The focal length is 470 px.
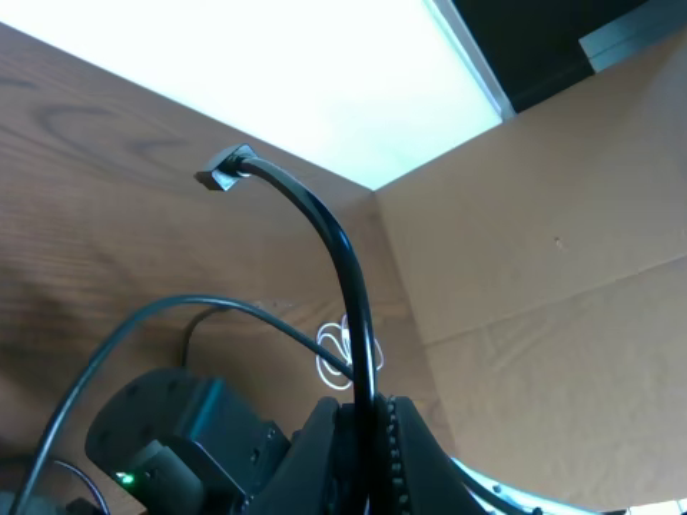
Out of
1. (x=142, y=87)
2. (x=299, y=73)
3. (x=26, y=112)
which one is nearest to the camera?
(x=26, y=112)

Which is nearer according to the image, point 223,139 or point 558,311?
point 223,139

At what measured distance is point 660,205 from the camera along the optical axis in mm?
852

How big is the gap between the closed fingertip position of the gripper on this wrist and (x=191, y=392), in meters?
0.162

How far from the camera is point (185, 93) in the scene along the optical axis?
673 mm

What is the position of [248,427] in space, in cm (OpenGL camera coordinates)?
(-5.1, -9.1, -25.3)

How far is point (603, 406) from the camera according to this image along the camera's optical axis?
0.875 m

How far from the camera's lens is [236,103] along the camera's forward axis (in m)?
0.727

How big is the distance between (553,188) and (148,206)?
78.9 cm

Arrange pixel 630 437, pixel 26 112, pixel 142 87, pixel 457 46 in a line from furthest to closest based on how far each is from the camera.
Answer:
pixel 630 437
pixel 457 46
pixel 142 87
pixel 26 112

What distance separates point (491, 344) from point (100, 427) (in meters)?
0.892

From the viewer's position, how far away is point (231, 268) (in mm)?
642

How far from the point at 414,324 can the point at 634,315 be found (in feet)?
1.497

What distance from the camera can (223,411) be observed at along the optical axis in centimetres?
23.7

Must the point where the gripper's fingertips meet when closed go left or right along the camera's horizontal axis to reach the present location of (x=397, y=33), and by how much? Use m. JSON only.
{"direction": "right", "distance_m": 0.076}

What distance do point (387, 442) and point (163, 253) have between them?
0.522 m

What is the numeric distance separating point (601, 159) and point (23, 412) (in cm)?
99.8

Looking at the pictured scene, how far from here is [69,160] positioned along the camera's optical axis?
1.630ft

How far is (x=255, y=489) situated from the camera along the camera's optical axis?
0.246 meters

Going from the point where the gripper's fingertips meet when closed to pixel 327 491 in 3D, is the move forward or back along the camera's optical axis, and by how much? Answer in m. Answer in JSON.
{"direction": "back", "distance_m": 0.030}

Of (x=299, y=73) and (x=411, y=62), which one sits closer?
(x=299, y=73)

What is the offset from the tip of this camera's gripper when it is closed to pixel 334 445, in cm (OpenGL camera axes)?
(-0.5, 0.3, 1.8)

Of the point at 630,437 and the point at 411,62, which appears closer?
the point at 411,62

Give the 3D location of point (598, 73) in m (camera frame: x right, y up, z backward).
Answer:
(0.532, 0.383, -0.936)

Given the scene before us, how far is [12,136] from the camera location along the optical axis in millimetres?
456

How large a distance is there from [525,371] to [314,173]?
0.605 m

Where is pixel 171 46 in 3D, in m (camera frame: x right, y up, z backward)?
(-0.214, 0.262, -0.586)
